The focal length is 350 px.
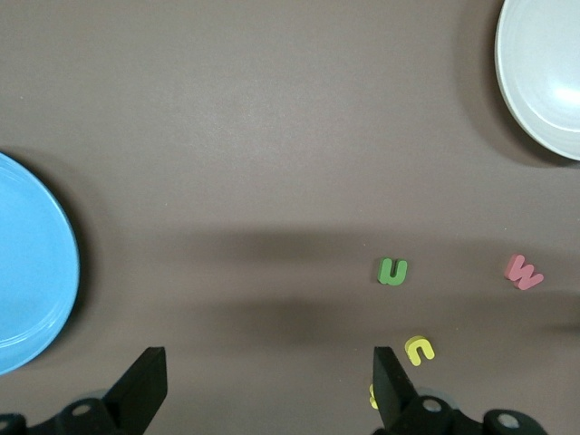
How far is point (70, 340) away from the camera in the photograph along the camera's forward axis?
31.2cm

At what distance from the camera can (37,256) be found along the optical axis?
0.293 m

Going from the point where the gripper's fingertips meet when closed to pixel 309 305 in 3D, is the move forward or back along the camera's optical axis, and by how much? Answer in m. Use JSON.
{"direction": "forward", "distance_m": 0.159}

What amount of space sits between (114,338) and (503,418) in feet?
1.028

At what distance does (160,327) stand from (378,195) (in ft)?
0.754

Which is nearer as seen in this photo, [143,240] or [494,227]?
[143,240]

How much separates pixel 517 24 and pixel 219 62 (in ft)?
0.831

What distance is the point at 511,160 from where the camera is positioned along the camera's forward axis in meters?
0.319

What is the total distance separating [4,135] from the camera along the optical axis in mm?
288

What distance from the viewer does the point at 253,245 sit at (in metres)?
0.313

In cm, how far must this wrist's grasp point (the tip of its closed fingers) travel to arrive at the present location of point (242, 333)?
16.7

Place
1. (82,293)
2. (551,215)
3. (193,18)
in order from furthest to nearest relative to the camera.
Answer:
(551,215) > (82,293) > (193,18)

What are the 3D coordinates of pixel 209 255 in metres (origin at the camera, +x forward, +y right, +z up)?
(0.312, -0.074, -0.030)

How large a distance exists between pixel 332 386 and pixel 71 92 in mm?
348

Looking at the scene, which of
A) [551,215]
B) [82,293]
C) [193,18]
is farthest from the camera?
[551,215]

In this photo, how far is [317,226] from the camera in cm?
31.5

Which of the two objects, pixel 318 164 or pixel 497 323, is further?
pixel 497 323

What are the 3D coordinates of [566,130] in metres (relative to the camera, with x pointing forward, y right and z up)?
(0.308, 0.243, 0.081)

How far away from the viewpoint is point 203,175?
30.3 centimetres

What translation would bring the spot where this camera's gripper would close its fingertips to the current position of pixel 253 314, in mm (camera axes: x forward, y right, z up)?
(157, -26, -23)

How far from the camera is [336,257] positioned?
320mm

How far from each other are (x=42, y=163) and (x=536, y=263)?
45.4 centimetres

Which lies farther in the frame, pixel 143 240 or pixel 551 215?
pixel 551 215

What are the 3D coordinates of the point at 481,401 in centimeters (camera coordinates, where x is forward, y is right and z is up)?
(34.8, 18.9, -18.0)

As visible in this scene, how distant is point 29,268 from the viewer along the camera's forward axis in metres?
0.294

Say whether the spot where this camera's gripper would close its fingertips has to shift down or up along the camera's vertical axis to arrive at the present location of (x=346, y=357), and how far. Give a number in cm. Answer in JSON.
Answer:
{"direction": "down", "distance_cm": 6.7}

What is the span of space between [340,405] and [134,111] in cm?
32.7
